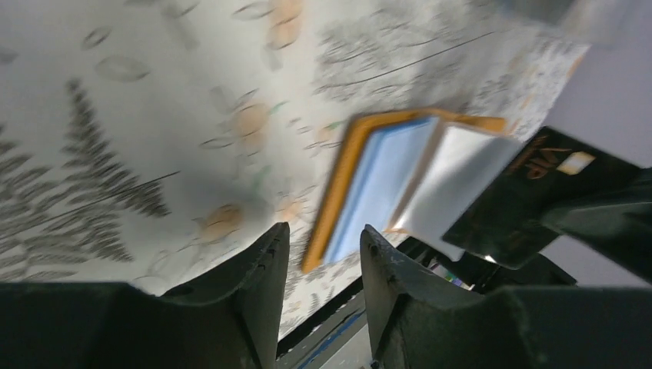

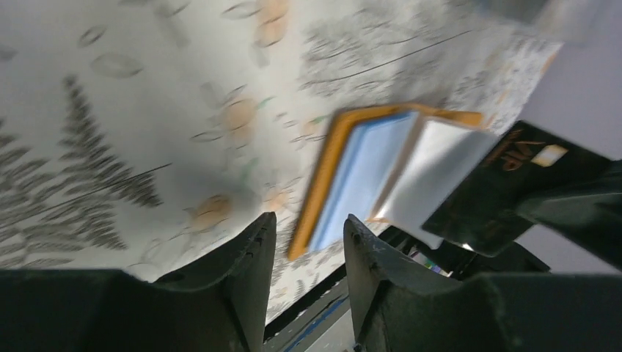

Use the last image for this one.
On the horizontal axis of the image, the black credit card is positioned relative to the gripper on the right.
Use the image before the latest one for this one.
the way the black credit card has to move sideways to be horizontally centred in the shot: left.
